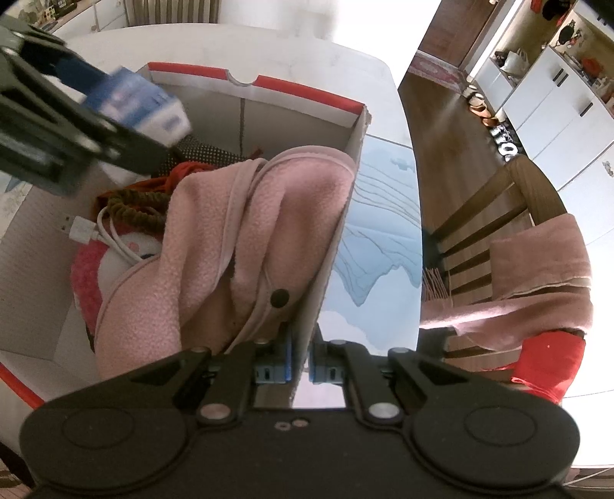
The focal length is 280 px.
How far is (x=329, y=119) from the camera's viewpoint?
219mm

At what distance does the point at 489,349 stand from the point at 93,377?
0.607m

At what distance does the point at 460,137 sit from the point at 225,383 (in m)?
2.137

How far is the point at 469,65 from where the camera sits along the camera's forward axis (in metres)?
2.004

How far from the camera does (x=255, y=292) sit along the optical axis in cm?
14.9

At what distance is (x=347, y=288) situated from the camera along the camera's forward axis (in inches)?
10.12

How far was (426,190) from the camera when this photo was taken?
1343 millimetres

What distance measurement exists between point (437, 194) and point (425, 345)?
1030 mm

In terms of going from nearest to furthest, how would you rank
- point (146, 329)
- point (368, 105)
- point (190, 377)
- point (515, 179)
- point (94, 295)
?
point (190, 377) → point (146, 329) → point (94, 295) → point (368, 105) → point (515, 179)

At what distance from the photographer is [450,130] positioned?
5.369 ft

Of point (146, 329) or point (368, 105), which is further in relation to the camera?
point (368, 105)

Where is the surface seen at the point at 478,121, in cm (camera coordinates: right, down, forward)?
(146.6, -116.8, 180.7)

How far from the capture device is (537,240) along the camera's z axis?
38.3 cm

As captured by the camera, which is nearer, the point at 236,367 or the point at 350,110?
the point at 236,367

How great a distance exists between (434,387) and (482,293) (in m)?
0.651

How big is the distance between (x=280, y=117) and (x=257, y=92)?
31 mm

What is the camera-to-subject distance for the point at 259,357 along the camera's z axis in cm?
9.5

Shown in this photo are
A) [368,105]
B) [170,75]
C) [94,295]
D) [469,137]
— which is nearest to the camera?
[94,295]

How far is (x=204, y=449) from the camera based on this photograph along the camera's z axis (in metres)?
0.044

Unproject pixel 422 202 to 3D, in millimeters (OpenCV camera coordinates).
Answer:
(602, -300, 1303)

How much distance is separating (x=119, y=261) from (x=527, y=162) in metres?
0.643

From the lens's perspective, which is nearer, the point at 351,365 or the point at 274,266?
the point at 351,365

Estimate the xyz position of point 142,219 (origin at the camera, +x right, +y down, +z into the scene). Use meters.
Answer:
(-0.099, -0.027, 0.160)
